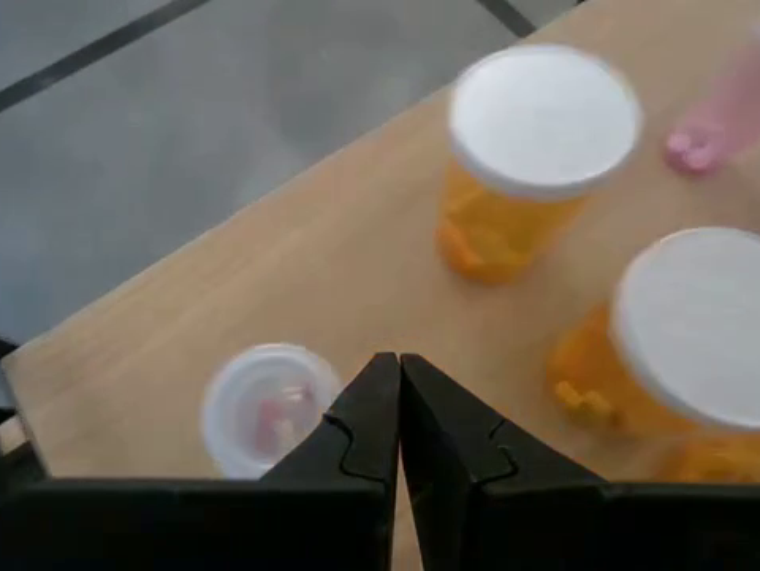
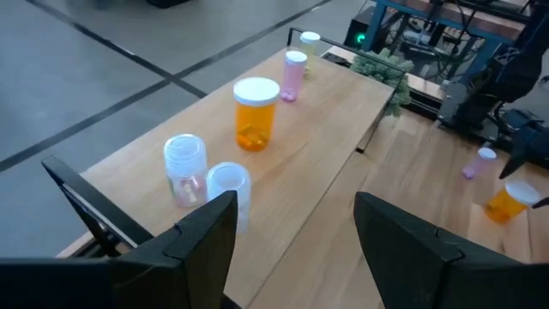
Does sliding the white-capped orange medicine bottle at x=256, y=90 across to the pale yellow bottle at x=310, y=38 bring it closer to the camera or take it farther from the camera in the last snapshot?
Farther
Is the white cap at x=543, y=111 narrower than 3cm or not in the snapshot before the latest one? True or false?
False
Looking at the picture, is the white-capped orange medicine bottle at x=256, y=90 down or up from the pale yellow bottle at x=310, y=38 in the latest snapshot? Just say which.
Down
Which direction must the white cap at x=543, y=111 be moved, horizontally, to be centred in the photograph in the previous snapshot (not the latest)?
Left
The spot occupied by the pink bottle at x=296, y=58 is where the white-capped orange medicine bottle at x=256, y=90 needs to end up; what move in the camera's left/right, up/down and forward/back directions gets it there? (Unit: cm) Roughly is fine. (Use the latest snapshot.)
Right by 4cm, then up by 6cm, then forward by 7cm
